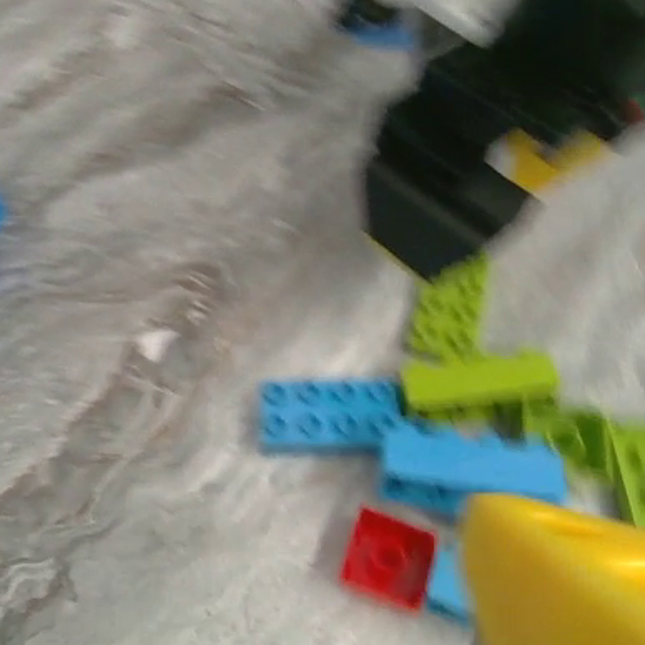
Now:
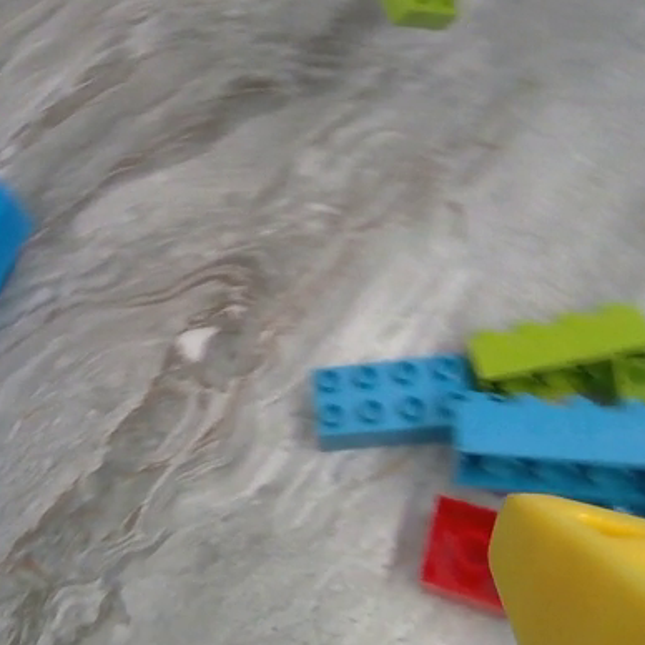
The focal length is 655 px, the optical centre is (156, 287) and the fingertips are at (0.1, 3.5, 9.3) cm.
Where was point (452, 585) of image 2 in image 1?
[366, 584]
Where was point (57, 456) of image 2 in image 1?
[17, 440]
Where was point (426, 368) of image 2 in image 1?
[362, 390]
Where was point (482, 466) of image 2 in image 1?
[402, 485]
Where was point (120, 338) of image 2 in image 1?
[83, 332]
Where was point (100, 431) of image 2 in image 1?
[59, 420]
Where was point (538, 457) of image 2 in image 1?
[451, 481]
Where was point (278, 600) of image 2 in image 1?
[213, 587]
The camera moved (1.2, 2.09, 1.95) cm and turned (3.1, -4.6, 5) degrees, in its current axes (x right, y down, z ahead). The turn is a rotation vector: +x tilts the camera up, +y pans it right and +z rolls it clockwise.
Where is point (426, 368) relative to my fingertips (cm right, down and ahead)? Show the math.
Same point in image 1: (362, 390)
Lens distortion: small
Corrected for the turn = (362, 390) rotated by (-3.1, 4.6, -5) degrees = (434, 409)
Shift in y = 409 - 368 = 41 px
Pixels from centre = 409 - 287 = 122 px
Depth = (focal length · move down - pixels from centre · move ahead) / shift = (655 · 2.09 - 122 · 1.95) / 41 = (1368.95 - 237.9) / 41 = 1131.05 / 41 = 27.6 cm
Right of the camera = (x - centre x) · depth / focal length = (426 - 156) · 27.6 / 655 = 11.4 cm
Down from the camera = (y - centre y) · depth / focal length = (368 - 287) · 27.6 / 655 = 3.4 cm
From the fingertips = (right, down, depth) - fingertips = (11.4, 3.4, 27.6) - (0.1, 3.5, 9.3) = (11.3, -0.1, 18.3) cm
Would the fingertips close on that exact spot? no
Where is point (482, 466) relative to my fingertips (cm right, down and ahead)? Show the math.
Same point in image 1: (402, 485)
Lens distortion: small
Corrected for the turn = (402, 485) rotated by (-3.1, 4.6, -5) degrees = (488, 506)
Shift in y = 506 - 466 = 40 px
Pixels from centre = 506 - 287 = 219 px
Depth = (focal length · move down - pixels from centre · move ahead) / shift = (655 · 2.09 - 219 · 1.95) / 40 = (1368.95 - 427.05) / 40 = 941.9 / 40 = 23.5 cm
Right of the camera ≈ 11.8 cm
Down from the camera ≈ 6.5 cm
From the fingertips = (right, down, depth) - fingertips = (11.8, 6.5, 23.5) - (0.1, 3.5, 9.3) = (11.7, 3.0, 14.2) cm
Would the fingertips close on that exact spot? no
